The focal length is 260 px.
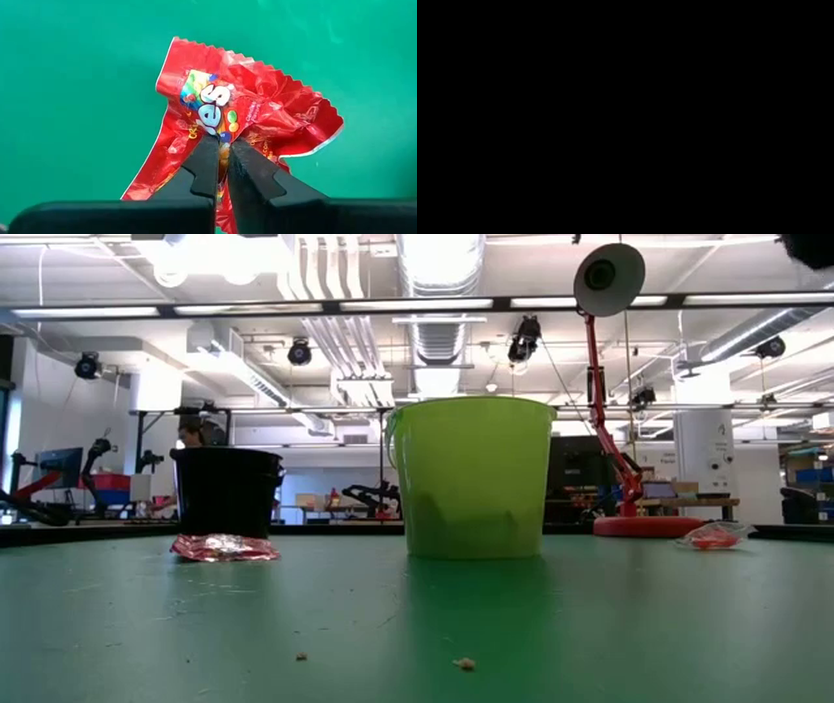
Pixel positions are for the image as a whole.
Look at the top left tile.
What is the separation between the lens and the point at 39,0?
0.601 feet

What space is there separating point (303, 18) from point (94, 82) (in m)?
0.162

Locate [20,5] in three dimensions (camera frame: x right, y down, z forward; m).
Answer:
(-0.142, -0.084, 0.185)

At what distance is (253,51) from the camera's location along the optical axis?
0.185m

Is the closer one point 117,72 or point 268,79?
point 268,79

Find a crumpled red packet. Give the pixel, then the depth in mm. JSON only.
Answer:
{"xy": [245, 115], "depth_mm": 100}

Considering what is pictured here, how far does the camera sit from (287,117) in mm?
105

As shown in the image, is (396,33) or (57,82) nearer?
(396,33)

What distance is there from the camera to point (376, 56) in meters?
0.181

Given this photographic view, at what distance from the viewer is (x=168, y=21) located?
0.598ft

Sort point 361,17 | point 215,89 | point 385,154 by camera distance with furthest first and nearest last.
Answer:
point 385,154 → point 361,17 → point 215,89

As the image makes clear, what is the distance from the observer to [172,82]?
10.5cm

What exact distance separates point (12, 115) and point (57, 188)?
7.2 centimetres

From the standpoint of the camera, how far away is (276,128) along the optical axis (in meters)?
0.102

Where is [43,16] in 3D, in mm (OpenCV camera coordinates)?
(-125, -76, 186)

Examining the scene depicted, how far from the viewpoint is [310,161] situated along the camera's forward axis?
202 millimetres

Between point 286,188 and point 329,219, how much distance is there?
0.088 ft

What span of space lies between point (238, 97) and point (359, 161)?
14.9 cm
